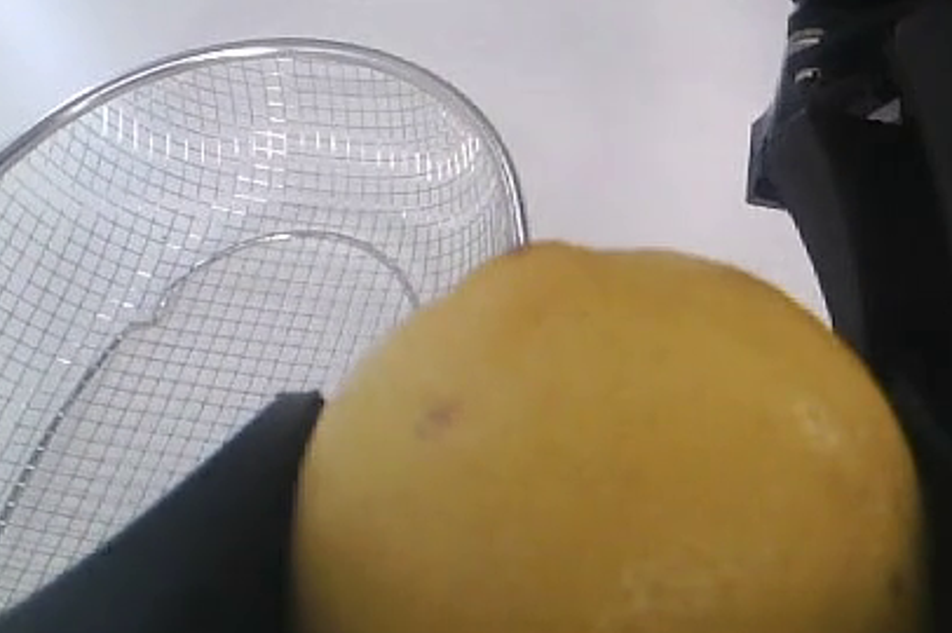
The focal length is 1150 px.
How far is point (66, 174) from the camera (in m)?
0.41
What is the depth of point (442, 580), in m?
0.08
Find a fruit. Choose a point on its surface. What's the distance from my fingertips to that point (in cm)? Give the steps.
Where the fingertips would meet: pixel (609, 473), depth ≈ 12.0 cm
Fruit: pixel (610, 505), depth ≈ 8.3 cm
Ahead = object depth - fingertip depth = 8.3 - 12.0 = -3.7 cm
Right of the fingertips ≈ 0.0 cm
Down from the fingertips ≈ -0.7 cm
Total distance = √(ahead² + right² + down²) = √((-3.7)² + 0.0² + (-0.7)²) = 3.8 cm
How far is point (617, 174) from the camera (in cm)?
46.3
